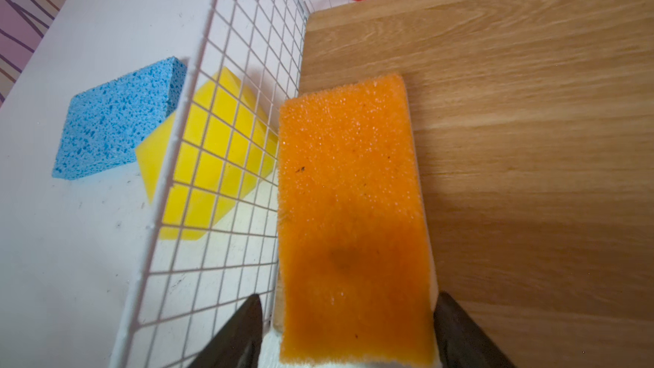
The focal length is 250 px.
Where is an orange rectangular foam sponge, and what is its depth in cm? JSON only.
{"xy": [355, 247], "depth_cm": 10.5}
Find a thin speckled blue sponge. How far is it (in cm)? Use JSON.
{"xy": [115, 114], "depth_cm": 21.1}
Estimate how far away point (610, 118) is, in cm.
11.1
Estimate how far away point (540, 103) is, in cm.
12.1
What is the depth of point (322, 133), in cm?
12.5
